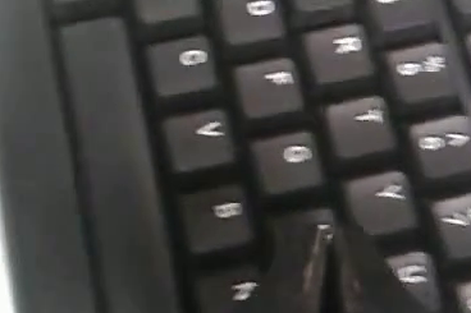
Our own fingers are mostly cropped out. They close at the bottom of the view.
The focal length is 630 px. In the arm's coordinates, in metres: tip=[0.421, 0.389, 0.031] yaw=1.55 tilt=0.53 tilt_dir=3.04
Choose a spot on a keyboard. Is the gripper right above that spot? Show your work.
Keyboard: pixel (238, 38)
Spot straight below the gripper: (320, 294)
Error right in the image ≈ -0.021 m
Error up in the image ≈ 0.061 m
Image right, in the arm's axes = (cos(yaw), sin(yaw)) = (cos(1.55), sin(1.55)) = (0.021, 1.000)
Image up, in the arm's axes = (-sin(yaw), cos(yaw)) = (-1.000, 0.021)
Move = error right * image right + error up * image up = -0.021 * (0.021, 1.000) + 0.061 * (-1.000, 0.021) = (-0.061, -0.020) m
Target = tip + move = (0.421, 0.389) + (-0.061, -0.020) = (0.360, 0.369) m
Distance to move = sqrt((-0.061)^2 + (-0.020)^2) = 0.064 m
Lined up (within 0.02 m)? 0.064 >= 0.02, so no
